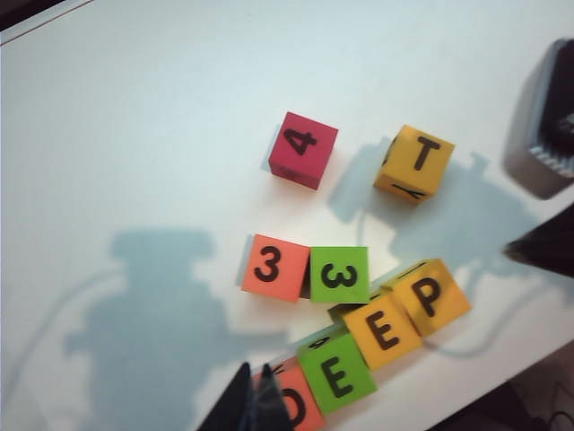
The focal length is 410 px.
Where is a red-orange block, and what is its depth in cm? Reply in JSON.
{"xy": [278, 262], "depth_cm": 35.6}
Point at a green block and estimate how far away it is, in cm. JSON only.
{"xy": [334, 365], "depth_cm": 34.5}
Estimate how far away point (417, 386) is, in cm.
38.8
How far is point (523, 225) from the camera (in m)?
0.410
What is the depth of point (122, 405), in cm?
38.8
